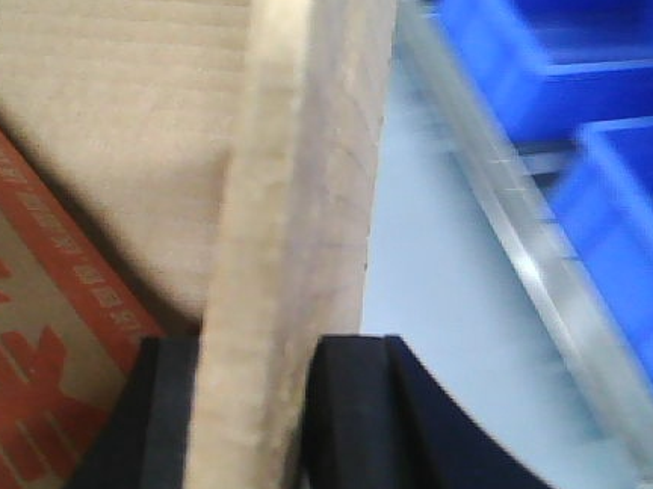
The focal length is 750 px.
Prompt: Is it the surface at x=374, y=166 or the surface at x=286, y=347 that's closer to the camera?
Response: the surface at x=286, y=347

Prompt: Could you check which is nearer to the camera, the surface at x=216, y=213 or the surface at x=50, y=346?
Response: the surface at x=50, y=346

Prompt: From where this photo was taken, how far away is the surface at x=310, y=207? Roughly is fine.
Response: 4 inches

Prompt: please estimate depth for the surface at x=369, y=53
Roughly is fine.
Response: 6 inches

